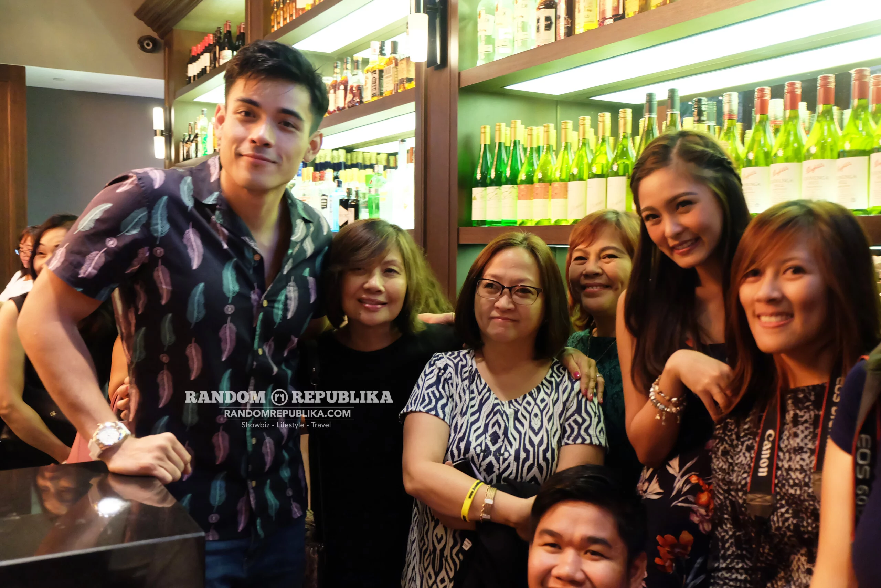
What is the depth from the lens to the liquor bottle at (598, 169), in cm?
231.7
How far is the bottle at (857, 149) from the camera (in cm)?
175.3
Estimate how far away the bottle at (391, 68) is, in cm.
337.6
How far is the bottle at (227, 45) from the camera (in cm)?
532.6
